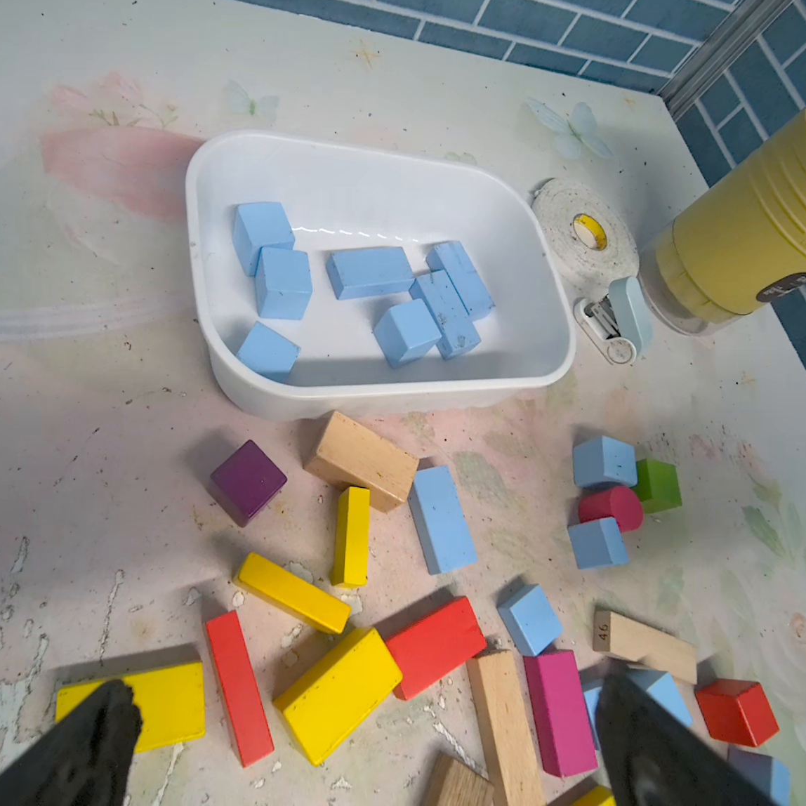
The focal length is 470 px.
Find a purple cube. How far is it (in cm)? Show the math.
Location: (245, 479)
Endpoints: (225, 461), (265, 504)
Apparent span = √((265 - 225)² + (504 - 461)²) = 59 px
Actual span ≈ 3.0 cm
Distance from the camera = focal length × actual span / apparent span = 470 × 3.0 / 59 = 23.9 cm
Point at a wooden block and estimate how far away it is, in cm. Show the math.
Location: (352, 456)
Endpoints: (318, 439), (409, 490)
Apparent span = √((409 - 318)² + (490 - 439)²) = 104 px
Actual span ≈ 6.0 cm
Distance from the camera = focal length × actual span / apparent span = 470 × 6.0 / 104 = 27.1 cm
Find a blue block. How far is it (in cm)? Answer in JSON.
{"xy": [535, 628], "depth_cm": 29.2}
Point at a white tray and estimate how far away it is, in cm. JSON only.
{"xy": [357, 196], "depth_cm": 34.2}
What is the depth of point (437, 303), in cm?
35.5
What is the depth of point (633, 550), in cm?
36.0
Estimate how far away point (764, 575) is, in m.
0.403
